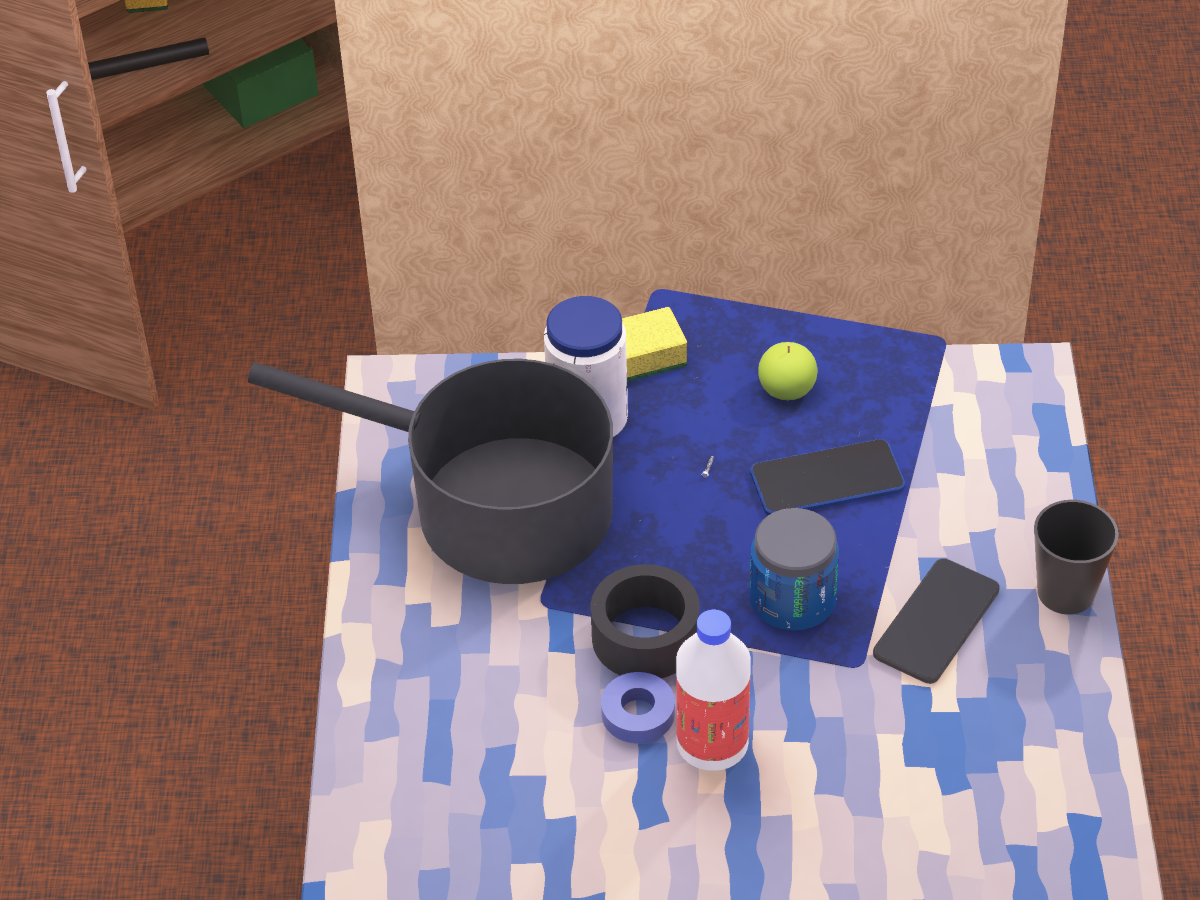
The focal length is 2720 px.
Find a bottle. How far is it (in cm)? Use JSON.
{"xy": [713, 695], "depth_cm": 242.4}
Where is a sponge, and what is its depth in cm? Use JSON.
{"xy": [654, 344], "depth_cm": 282.6}
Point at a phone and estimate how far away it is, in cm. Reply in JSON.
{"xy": [828, 477], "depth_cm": 273.6}
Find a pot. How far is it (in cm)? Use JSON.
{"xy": [497, 462], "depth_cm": 276.6}
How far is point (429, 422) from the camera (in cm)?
270.1
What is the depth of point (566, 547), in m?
2.64
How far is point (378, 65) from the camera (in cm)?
297.8
